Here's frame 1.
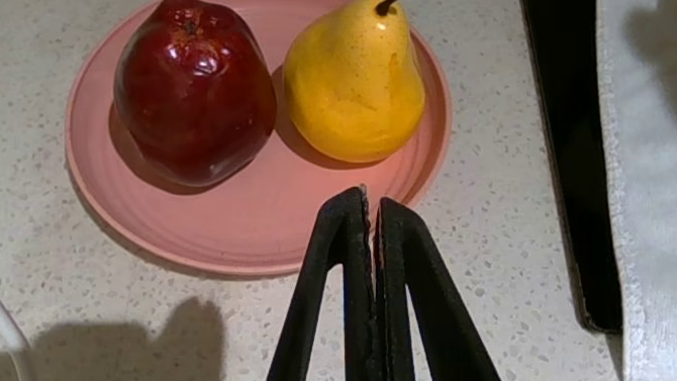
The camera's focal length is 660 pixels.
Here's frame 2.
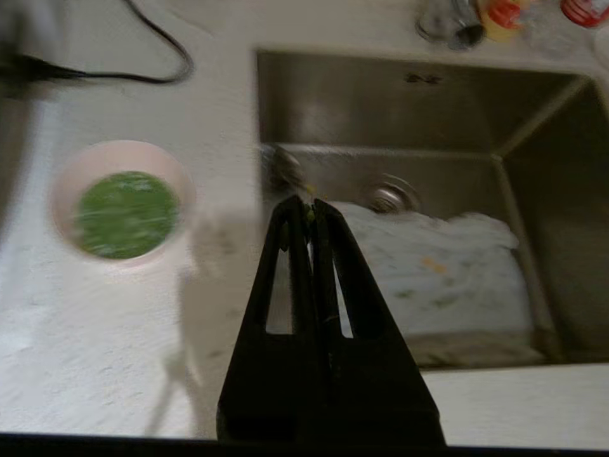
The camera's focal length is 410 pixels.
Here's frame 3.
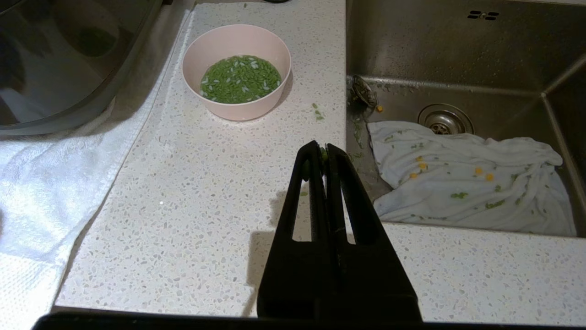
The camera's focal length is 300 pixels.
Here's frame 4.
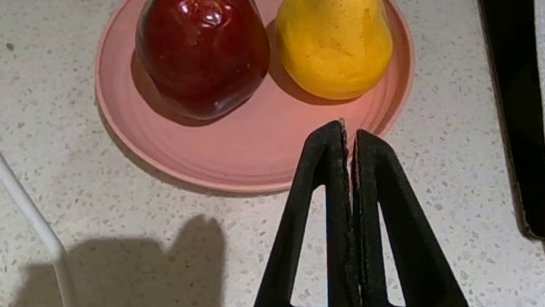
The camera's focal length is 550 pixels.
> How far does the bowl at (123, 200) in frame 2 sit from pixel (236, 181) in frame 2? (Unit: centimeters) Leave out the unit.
11.7
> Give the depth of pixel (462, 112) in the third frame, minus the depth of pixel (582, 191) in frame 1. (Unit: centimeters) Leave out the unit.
26.1
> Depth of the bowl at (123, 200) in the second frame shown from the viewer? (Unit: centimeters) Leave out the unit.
39.4
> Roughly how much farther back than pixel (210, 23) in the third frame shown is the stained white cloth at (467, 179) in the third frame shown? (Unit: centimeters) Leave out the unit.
10.0
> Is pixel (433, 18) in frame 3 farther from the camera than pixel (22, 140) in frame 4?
Yes
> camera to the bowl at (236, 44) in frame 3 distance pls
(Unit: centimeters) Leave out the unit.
38.0
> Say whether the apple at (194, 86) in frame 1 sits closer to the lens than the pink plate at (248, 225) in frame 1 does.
Yes
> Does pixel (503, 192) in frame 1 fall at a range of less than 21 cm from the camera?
No
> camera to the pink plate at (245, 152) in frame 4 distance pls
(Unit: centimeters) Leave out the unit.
31.9
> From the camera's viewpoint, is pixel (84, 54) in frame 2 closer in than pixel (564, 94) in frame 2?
Yes
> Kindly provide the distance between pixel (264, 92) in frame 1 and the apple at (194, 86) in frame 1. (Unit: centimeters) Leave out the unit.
3.3
